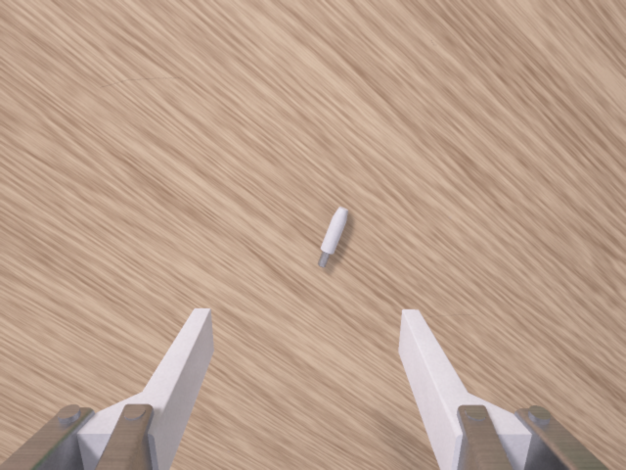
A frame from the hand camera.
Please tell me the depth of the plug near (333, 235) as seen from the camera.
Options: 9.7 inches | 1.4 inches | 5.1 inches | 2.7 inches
9.7 inches

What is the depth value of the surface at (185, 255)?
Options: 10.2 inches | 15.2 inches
10.2 inches

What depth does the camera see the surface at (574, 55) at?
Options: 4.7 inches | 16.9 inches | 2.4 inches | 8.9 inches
8.9 inches

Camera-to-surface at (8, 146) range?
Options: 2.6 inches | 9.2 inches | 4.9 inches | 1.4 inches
9.2 inches

